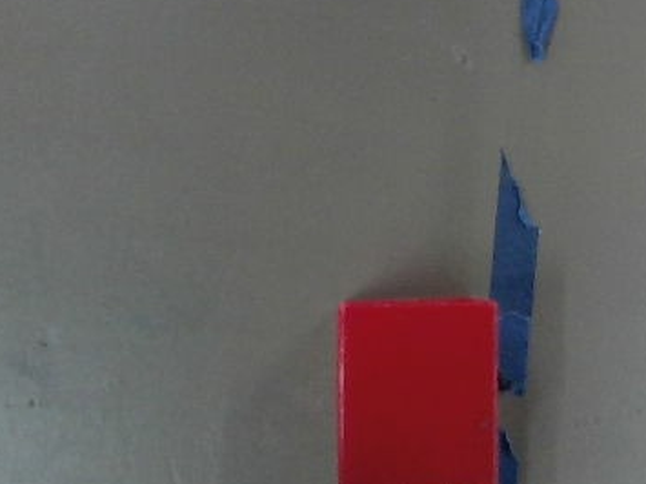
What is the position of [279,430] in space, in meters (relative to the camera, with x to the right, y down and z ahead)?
(-0.010, 0.043, 0.195)

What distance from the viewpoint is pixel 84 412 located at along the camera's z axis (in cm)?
19.7

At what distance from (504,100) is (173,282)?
0.286 feet

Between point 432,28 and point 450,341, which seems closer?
point 450,341

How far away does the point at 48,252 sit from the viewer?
19.8 centimetres

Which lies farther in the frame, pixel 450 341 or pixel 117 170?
pixel 117 170

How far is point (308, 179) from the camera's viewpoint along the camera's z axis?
19.6 cm

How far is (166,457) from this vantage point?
19.5 centimetres

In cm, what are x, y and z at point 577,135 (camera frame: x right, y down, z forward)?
(5.9, -2.5, 19.4)

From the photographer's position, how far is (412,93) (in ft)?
0.642

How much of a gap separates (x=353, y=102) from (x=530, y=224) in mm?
49

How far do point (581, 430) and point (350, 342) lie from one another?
0.066 metres

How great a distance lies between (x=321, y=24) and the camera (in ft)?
0.647

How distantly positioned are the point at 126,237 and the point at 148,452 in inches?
1.95

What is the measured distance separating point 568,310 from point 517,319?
0.012 meters

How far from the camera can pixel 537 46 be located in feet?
0.636

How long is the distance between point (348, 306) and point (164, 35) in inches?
3.17

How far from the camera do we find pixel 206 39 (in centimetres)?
19.8

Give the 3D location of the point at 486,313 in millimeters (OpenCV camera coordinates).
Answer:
(32, 14, 162)

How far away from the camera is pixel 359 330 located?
163 millimetres

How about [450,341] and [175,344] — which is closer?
[450,341]
